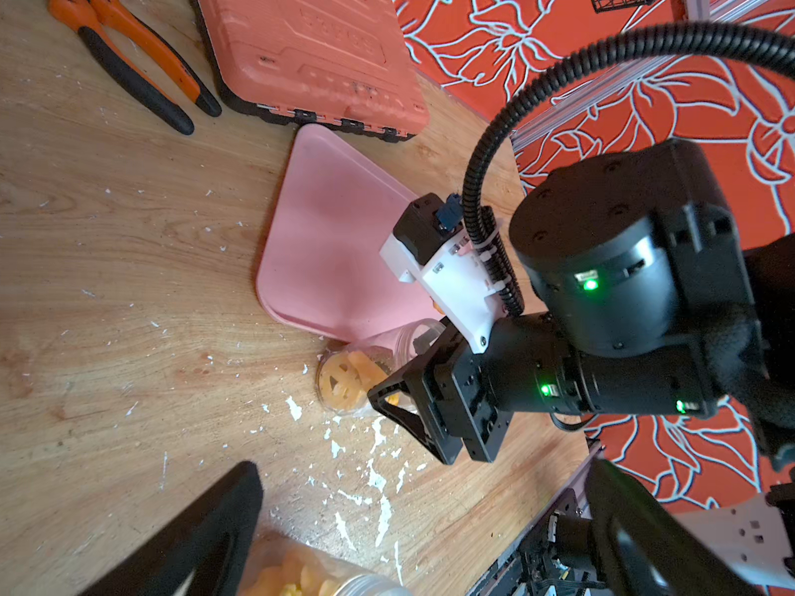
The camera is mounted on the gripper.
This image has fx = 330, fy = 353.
how far in front of the tool tip is the pink tray at (330, 290), along the approach
Give it in millimeters. Format: JSON
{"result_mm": 245}
How far away from the fingertips is the orange case at (310, 60)? Give it in millimeters. Format: JSON
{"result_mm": 372}
With respect to the gripper, is the pink tray at (330, 290) located on the left or on the right? Format: JSON
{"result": "left"}
